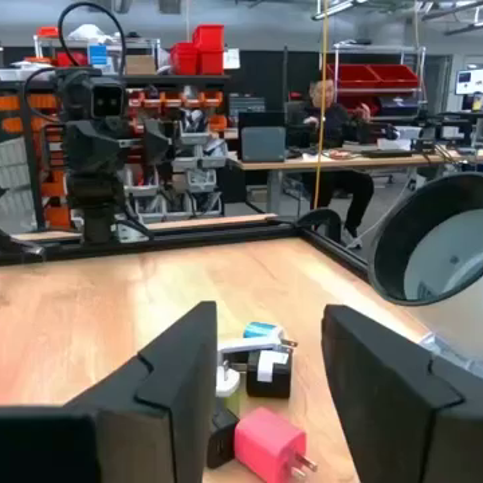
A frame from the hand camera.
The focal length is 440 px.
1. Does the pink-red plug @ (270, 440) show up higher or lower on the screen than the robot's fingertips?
lower
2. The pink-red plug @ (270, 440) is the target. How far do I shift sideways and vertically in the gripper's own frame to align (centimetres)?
1.8 cm to the right, 16.5 cm down
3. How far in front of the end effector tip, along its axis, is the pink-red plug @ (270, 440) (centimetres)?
12.5 cm
